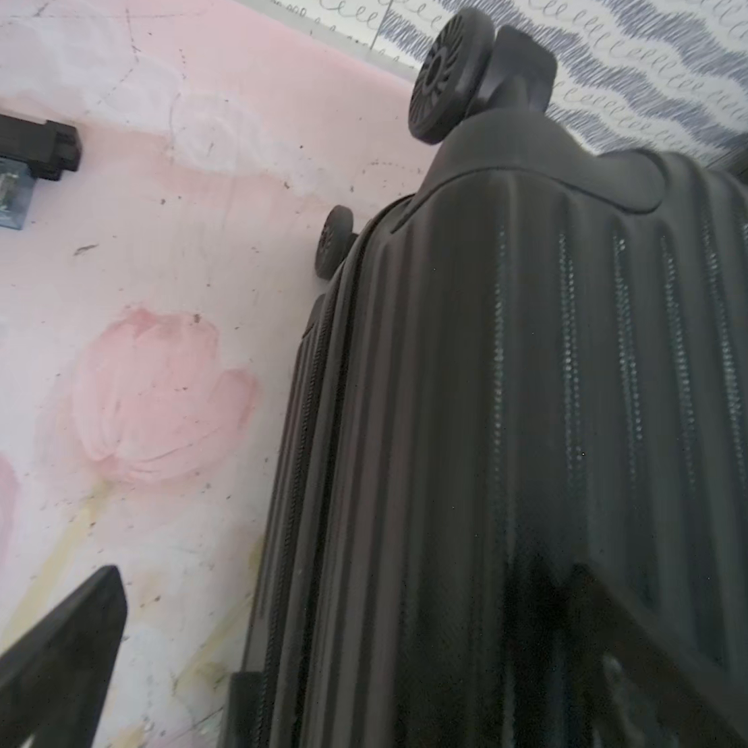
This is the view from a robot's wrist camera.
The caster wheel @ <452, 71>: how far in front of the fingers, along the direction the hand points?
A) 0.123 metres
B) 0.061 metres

A

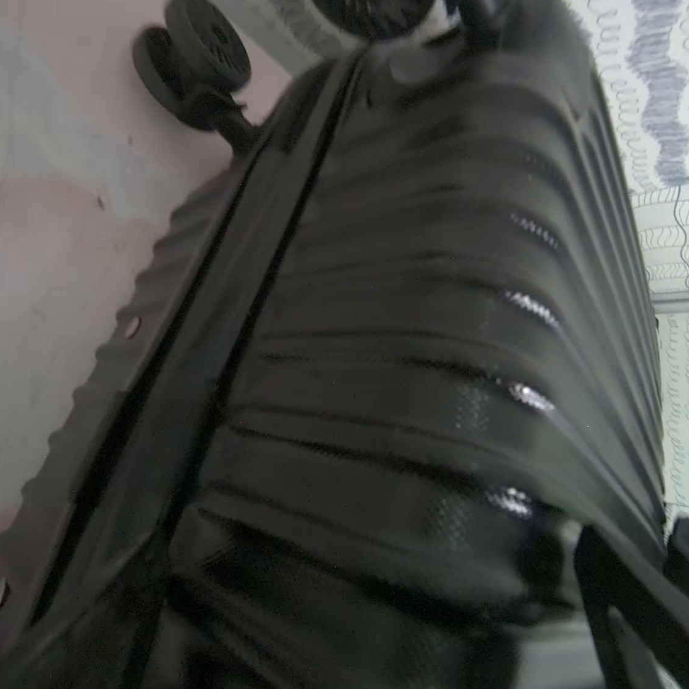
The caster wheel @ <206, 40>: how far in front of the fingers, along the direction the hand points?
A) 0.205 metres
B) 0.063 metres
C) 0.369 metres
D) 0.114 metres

A

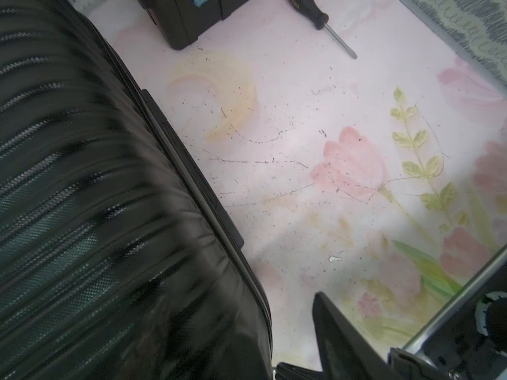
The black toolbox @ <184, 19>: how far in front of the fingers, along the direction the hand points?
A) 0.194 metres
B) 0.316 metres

B

